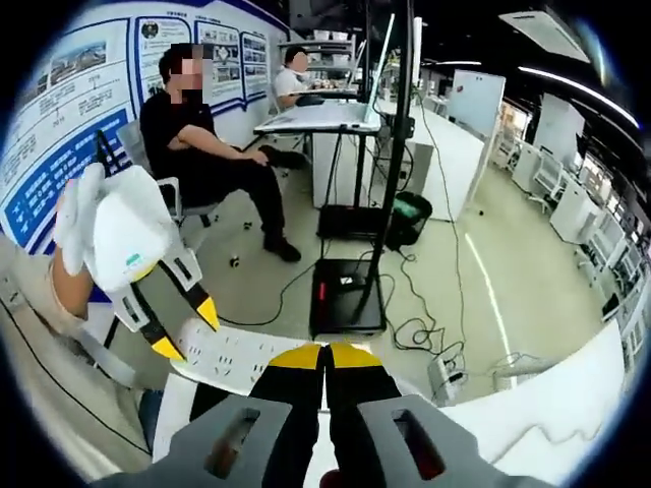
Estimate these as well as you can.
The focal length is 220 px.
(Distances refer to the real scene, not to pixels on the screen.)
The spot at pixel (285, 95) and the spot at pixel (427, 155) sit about 3.8 feet from each other.
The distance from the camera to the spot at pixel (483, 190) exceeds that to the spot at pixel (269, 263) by 2.7 feet.
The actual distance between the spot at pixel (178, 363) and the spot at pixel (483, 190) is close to 10.0 feet.
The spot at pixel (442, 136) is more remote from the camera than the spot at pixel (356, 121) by 2.5 feet.
